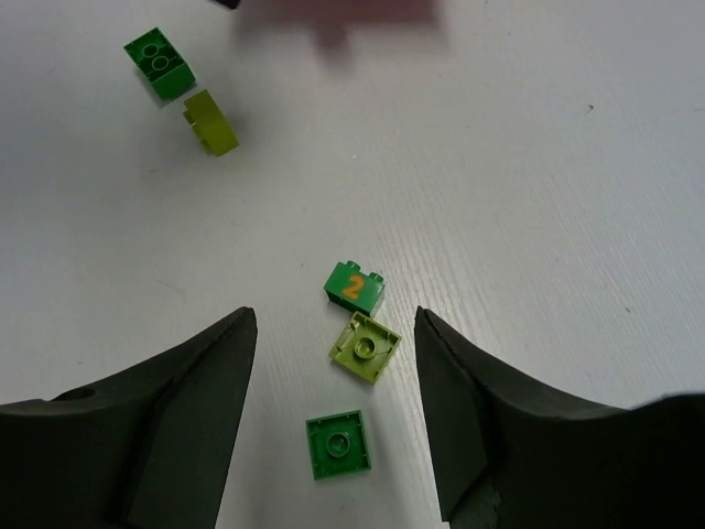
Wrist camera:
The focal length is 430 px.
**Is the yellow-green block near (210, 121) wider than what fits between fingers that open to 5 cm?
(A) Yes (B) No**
(B)

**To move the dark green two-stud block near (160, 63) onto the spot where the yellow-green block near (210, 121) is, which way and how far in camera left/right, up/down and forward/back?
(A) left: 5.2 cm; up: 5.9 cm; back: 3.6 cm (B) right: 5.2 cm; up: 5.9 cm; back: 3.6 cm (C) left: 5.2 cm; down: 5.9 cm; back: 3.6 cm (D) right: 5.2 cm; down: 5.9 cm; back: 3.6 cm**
(D)

